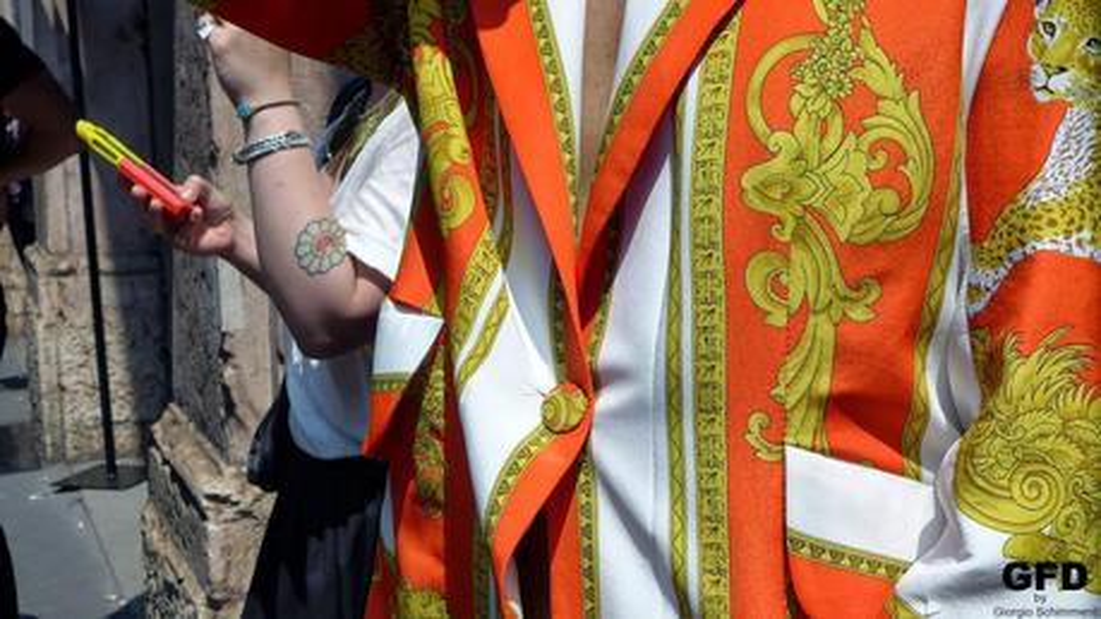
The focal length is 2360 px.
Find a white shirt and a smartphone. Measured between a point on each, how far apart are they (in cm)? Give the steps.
White shirt: pixel (377, 250), depth ≈ 211.3 cm
Smartphone: pixel (133, 166), depth ≈ 220.9 cm
Gap in the image plane ≈ 25.0 cm
Depth gap = 220.9 - 211.3 = 9.6 cm
Total distance = √(gap in the image plane² + depth gap²) = √(25.0² + 9.6²) = 26.8 cm
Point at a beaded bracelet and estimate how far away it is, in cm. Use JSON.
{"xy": [269, 147], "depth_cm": 209.8}
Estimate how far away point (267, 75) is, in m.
2.154
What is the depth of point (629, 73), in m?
1.747
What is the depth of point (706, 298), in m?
1.719
